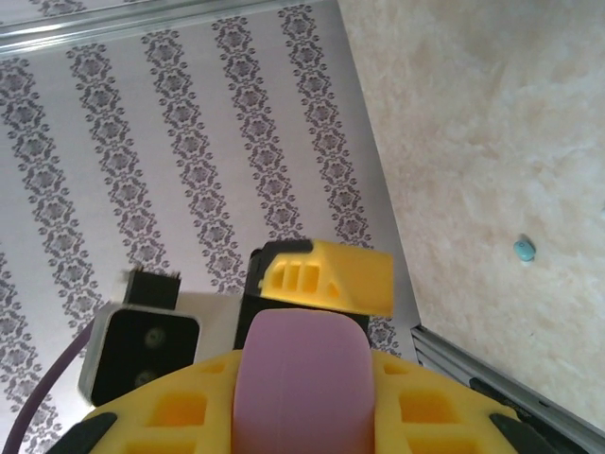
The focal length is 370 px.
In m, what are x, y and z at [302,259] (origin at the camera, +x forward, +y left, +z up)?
(0.153, 0.000, -0.012)

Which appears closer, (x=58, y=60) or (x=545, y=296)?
(x=545, y=296)

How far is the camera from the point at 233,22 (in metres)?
0.723

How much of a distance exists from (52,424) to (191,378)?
2.692ft

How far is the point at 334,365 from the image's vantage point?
0.246 ft

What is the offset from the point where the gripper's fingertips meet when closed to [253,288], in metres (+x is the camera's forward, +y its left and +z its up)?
(0.089, 0.025, 0.007)

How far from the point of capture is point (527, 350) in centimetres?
43.2

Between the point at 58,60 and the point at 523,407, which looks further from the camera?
the point at 58,60

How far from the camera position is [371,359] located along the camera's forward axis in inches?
3.24

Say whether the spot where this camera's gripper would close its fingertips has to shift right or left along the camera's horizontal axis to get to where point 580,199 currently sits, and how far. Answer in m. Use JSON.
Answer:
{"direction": "right", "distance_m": 0.235}

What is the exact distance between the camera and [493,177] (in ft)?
1.340

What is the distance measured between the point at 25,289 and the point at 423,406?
2.662 ft

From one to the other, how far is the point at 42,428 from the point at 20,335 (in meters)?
0.179

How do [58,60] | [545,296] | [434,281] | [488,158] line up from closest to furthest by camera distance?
[545,296], [488,158], [434,281], [58,60]

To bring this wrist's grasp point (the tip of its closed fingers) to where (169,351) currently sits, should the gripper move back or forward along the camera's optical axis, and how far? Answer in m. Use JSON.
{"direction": "forward", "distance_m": 0.071}

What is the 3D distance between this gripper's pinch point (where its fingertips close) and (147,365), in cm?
9.6

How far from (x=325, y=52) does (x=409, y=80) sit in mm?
295

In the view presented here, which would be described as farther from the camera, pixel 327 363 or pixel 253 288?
pixel 253 288

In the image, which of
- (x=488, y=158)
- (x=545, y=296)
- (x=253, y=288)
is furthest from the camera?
(x=488, y=158)

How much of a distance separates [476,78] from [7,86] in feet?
2.526

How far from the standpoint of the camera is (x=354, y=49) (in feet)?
2.225

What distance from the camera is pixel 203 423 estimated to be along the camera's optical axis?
63 millimetres

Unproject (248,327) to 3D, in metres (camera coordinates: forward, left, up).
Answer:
(0.185, 0.027, -0.048)

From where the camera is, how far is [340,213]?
767 mm

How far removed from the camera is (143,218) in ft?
2.317

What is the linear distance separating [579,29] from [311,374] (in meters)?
0.337

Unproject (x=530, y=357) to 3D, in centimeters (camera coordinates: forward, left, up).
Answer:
(43.0, -26.7, -14.8)
